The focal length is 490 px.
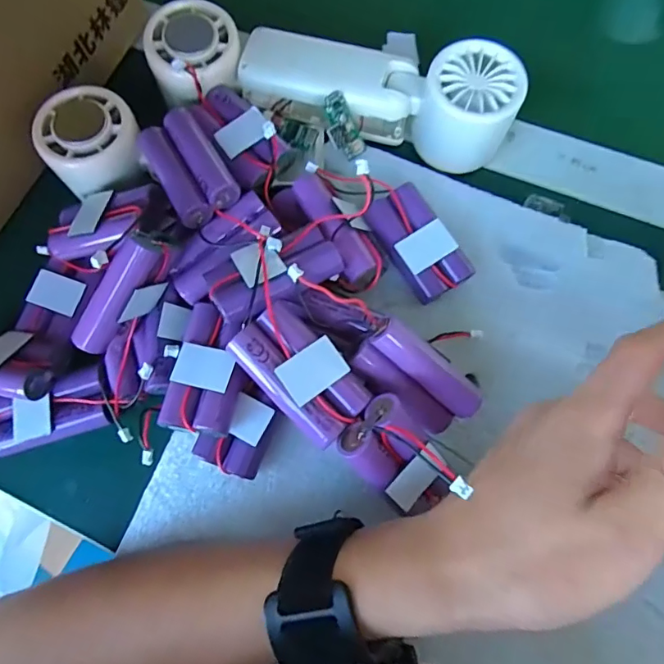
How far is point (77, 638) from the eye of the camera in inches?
8.47

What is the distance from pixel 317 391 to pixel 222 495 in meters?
0.091

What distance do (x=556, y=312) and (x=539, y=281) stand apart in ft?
0.066

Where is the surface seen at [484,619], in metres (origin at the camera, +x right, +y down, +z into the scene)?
(0.052, 0.097, 0.174)

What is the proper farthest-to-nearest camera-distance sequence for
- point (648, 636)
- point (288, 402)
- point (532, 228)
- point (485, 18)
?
point (485, 18) > point (532, 228) > point (648, 636) > point (288, 402)

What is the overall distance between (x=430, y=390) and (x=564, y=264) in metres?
0.119

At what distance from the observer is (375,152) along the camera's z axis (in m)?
0.301

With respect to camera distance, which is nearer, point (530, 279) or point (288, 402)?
point (288, 402)

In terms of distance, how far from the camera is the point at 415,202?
0.278 metres

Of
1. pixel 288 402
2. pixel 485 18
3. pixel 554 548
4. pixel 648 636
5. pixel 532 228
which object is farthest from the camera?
pixel 485 18

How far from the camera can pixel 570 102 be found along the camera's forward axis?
0.601 m

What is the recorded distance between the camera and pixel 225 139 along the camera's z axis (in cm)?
28.0

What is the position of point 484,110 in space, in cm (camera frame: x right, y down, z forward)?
(8.3, -12.1, 26.3)

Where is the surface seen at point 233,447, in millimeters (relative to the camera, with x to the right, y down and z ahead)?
(-51, 60, 257)

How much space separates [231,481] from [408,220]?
173 millimetres

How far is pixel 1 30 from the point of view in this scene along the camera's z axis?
266 millimetres

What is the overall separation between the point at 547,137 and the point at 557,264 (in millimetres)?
94

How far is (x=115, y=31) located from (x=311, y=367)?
0.280 metres

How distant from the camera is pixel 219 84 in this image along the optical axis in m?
0.289

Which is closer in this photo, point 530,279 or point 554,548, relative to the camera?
point 554,548

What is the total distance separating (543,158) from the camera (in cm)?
31.6

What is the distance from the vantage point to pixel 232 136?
27.9 centimetres

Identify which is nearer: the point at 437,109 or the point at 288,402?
the point at 288,402
